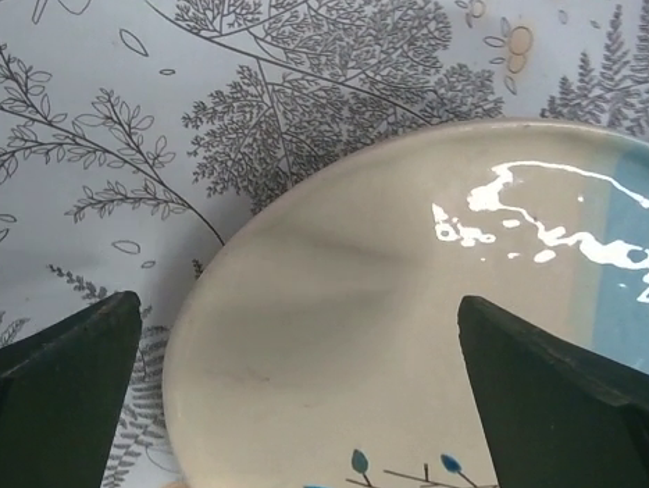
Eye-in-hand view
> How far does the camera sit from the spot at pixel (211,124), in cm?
15.8 cm.
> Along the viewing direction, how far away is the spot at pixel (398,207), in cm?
Somewhere near 15.9 cm.
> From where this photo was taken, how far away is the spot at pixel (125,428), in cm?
The spot at pixel (125,428) sits about 19.4 cm away.
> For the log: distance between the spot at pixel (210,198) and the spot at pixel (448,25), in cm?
That's roughly 9.6 cm.
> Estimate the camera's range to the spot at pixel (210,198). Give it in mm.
168 mm from the camera.
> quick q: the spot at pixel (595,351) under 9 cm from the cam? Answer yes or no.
No
